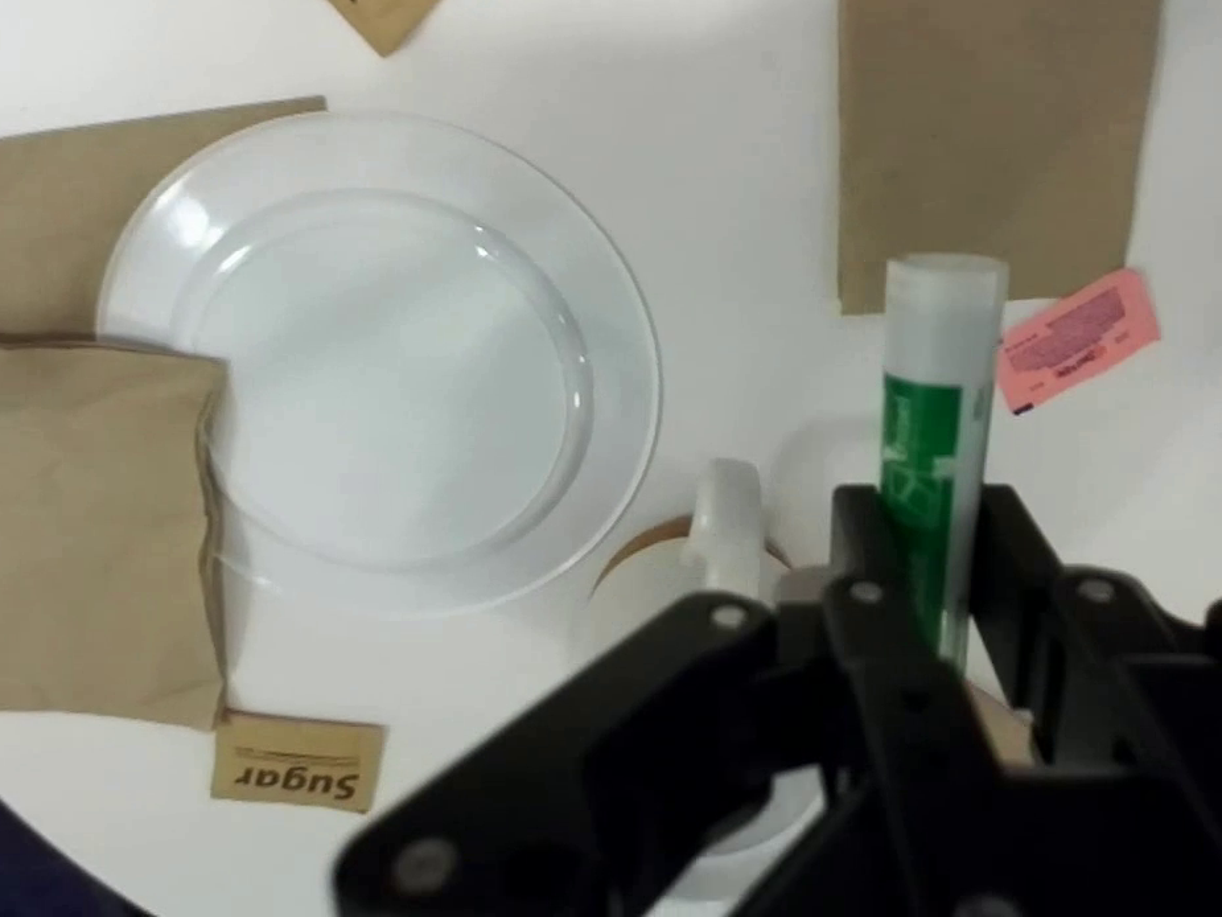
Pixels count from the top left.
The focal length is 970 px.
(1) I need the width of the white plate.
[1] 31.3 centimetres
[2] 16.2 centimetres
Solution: [2]
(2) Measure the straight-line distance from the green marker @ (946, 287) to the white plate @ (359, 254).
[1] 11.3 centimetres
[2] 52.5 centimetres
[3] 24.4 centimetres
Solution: [3]
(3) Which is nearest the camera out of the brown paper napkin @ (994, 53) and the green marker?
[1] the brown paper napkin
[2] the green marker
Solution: [2]
